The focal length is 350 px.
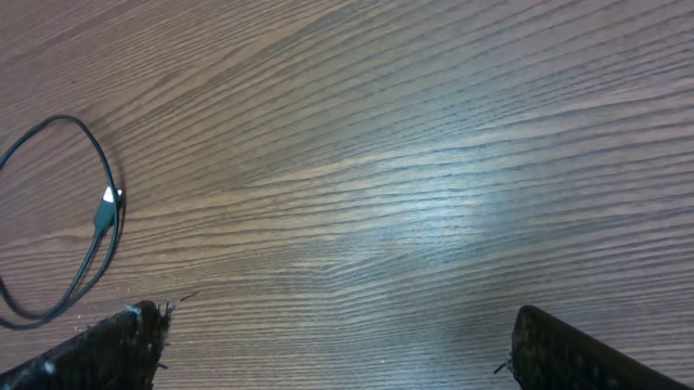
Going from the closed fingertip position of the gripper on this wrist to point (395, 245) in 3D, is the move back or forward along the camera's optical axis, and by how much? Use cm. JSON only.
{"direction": "forward", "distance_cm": 14.8}

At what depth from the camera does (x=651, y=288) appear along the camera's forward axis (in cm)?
19.6

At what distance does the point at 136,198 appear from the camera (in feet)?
1.045

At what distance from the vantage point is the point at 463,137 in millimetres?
235

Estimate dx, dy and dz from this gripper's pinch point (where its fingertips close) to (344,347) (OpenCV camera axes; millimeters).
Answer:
(0, 73, 151)

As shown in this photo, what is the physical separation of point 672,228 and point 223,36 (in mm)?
348

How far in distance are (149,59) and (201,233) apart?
17.9 centimetres

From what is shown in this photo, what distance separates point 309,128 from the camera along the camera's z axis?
27.2 cm

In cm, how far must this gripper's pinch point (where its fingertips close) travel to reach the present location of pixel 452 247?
15.4

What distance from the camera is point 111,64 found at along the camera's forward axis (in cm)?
34.6

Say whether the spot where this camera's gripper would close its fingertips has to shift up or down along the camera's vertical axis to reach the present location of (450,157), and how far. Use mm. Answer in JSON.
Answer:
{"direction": "up", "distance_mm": 59}

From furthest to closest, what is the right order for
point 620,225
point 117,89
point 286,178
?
point 117,89
point 286,178
point 620,225

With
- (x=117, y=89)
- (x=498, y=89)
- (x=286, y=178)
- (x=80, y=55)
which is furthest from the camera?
(x=80, y=55)

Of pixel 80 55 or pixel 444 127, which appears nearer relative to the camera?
pixel 444 127

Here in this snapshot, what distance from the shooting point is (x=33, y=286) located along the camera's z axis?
348 millimetres

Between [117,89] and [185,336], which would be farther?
[117,89]

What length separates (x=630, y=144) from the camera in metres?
0.206

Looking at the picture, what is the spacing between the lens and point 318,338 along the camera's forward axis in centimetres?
25.3

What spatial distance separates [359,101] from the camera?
10.28 inches

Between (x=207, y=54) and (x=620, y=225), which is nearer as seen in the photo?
(x=620, y=225)

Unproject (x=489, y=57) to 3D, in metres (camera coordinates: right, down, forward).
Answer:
(0.098, -0.091, 0.235)

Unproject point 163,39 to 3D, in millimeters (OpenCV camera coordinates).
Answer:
(-170, -145, 328)

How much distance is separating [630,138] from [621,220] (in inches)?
1.94

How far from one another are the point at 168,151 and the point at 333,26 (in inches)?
7.04

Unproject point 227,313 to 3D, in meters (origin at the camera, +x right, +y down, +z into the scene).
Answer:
(-0.092, 0.095, 0.278)

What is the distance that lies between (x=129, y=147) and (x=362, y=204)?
23.2 centimetres

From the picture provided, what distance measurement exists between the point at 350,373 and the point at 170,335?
0.157 meters
